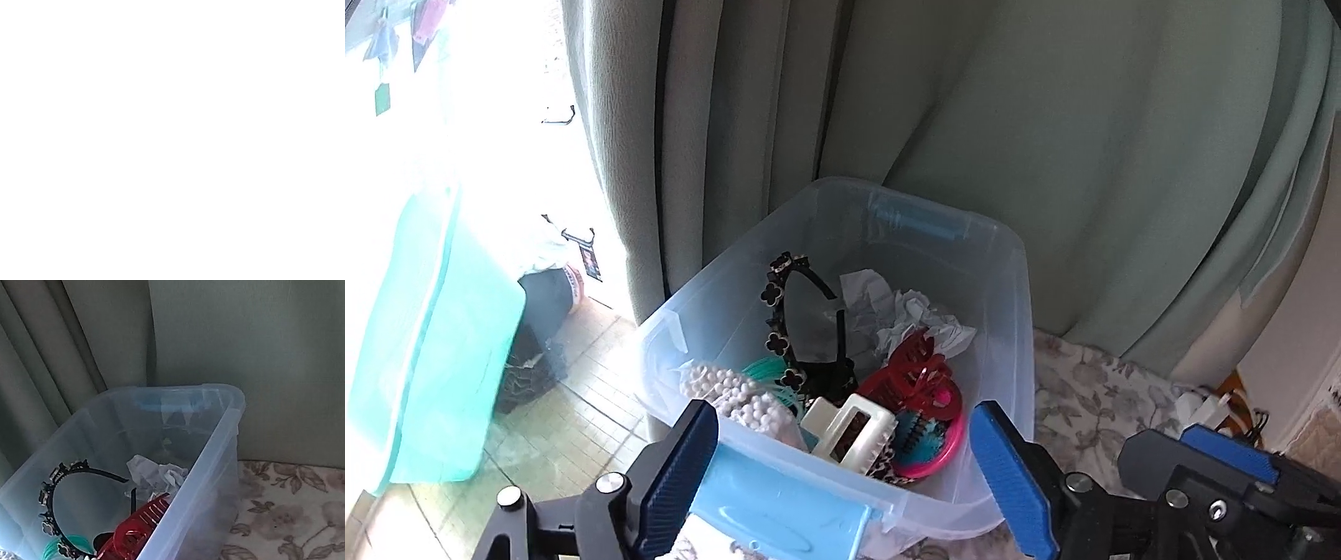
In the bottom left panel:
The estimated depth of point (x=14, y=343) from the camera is 35.0 cm.
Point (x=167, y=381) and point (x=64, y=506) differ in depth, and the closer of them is point (x=64, y=506).
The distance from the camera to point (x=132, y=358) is 41.3 cm.
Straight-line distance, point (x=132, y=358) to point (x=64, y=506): 20.7 cm.
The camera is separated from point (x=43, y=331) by 38.1 cm.
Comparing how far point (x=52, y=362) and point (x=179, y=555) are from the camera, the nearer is point (x=179, y=555).
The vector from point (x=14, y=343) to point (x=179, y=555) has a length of 30.5 cm.
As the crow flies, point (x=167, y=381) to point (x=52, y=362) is 15.1 cm.
